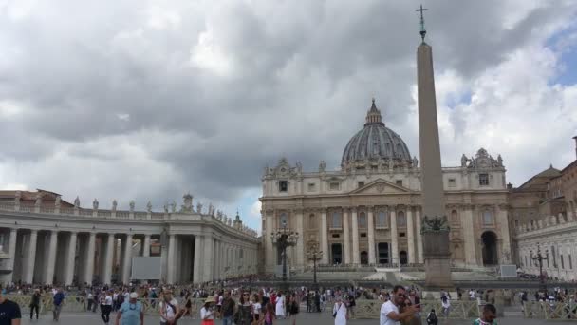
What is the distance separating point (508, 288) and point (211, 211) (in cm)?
2911

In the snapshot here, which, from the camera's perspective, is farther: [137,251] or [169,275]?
[137,251]

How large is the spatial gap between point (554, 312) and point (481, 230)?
5823 centimetres

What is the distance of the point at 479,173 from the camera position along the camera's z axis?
78.6 m

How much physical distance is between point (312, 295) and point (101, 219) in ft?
80.1

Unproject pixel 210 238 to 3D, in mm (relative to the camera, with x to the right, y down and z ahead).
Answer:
(-7867, 7581, 49062)

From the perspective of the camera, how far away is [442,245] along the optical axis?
20531 millimetres

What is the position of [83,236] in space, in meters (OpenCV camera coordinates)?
(-19.14, 6.88, 45.69)

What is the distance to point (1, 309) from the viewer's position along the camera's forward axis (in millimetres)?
6211

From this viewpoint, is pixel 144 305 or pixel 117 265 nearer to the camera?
pixel 144 305

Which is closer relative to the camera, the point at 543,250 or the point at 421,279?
the point at 421,279

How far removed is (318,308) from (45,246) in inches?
1144

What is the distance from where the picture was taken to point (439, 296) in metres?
21.1

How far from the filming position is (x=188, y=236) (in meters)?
49.2

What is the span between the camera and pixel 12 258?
37750 mm

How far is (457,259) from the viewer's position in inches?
2960

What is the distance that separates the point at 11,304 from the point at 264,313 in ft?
27.0

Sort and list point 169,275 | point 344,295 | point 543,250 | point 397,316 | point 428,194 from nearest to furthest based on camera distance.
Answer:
1. point 397,316
2. point 428,194
3. point 344,295
4. point 169,275
5. point 543,250

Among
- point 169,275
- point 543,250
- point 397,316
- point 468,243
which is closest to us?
point 397,316

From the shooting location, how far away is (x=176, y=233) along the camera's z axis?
47.2 meters

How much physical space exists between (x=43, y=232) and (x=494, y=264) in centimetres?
6470

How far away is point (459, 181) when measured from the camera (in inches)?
3083

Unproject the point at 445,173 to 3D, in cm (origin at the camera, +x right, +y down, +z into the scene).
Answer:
(2557, 178, 7950)
